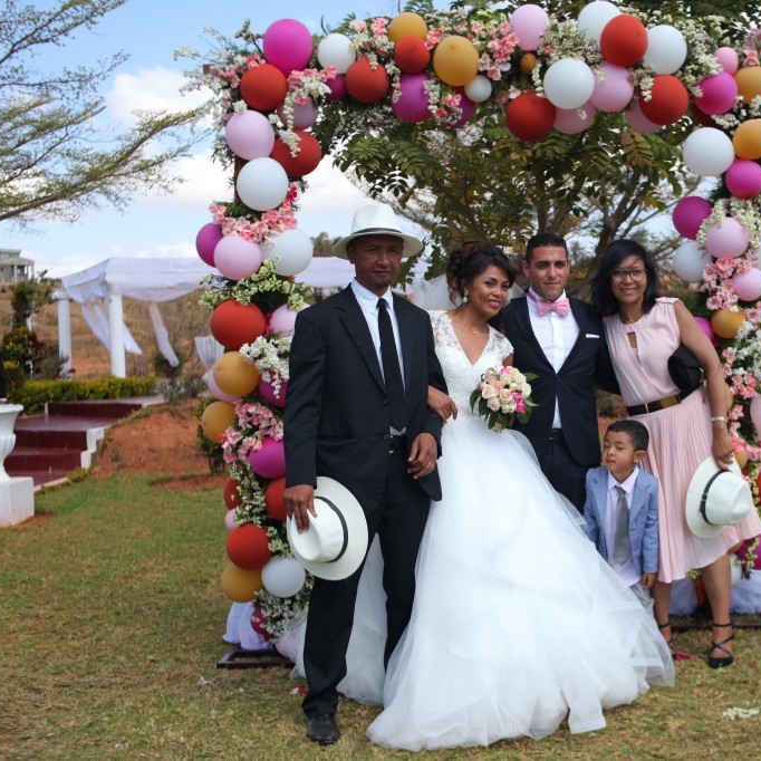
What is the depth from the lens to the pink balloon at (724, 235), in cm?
606.6
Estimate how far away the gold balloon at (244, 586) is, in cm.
553.9
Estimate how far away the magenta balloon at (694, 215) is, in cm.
628.9
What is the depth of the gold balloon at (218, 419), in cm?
572.3
